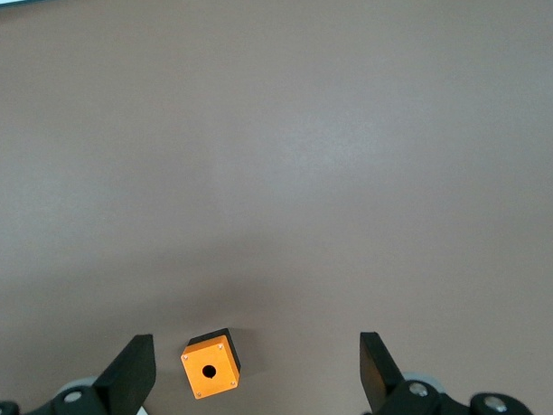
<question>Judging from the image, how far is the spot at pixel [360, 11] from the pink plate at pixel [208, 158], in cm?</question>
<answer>pink plate not found</answer>
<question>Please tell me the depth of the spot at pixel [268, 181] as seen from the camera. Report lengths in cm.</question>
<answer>around 59.9cm</answer>
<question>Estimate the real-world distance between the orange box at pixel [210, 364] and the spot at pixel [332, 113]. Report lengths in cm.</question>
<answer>around 46.8cm</answer>
